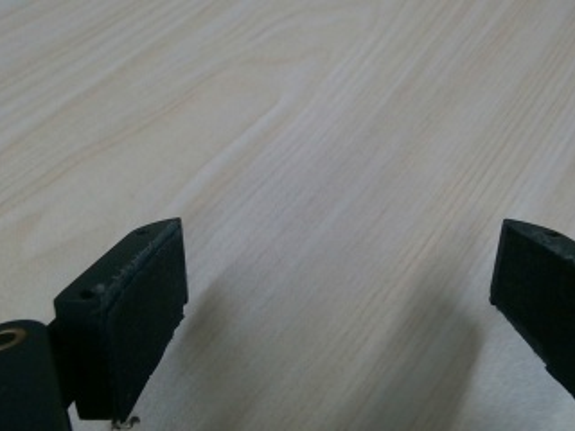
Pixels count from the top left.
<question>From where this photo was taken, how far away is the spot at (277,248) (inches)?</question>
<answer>4.6</answer>
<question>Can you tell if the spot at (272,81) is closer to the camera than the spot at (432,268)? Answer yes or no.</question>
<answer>No</answer>
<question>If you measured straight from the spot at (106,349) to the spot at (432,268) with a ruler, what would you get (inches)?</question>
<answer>3.4</answer>
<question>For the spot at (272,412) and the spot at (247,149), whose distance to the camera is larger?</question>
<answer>spot at (247,149)</answer>
